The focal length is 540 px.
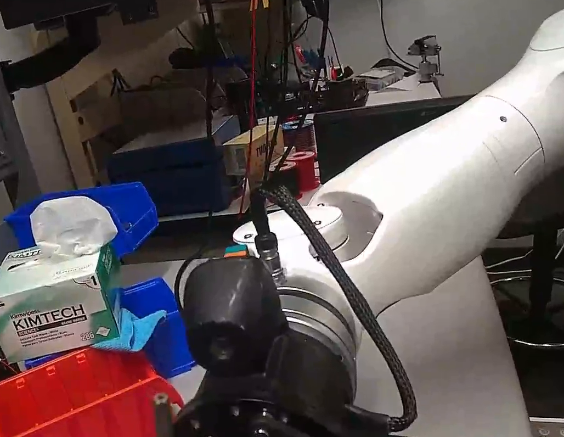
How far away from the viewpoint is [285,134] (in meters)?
1.188

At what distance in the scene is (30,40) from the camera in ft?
2.931

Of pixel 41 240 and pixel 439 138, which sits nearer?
pixel 439 138

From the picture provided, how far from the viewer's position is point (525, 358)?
6.143ft

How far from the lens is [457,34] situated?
7.468 ft

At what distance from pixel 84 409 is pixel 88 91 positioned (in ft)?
2.807

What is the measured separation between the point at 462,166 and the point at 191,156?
0.701m

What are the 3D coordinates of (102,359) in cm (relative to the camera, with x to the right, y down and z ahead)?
(-16.9, 13.3, 48.9)

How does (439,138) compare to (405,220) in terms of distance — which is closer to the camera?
(405,220)

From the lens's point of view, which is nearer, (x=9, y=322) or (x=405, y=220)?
(x=405, y=220)

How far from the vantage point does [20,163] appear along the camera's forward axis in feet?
2.565

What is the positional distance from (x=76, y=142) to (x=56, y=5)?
55.4 cm

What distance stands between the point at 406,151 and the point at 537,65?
0.129 meters

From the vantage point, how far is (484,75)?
7.587 ft

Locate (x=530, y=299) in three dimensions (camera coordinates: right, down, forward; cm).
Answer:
(85.0, 26.1, 189.4)

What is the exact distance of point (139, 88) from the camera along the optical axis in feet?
4.147

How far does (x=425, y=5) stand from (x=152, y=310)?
2030 millimetres

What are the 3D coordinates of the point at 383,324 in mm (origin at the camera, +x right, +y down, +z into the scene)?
(117, 115, 608)

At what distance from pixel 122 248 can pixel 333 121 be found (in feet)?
1.433

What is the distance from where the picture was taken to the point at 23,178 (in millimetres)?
786

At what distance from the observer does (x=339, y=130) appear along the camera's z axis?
3.069 ft

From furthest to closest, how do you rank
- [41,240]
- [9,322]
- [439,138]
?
[41,240] > [9,322] > [439,138]

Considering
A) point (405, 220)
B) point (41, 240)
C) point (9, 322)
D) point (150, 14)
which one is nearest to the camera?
point (405, 220)
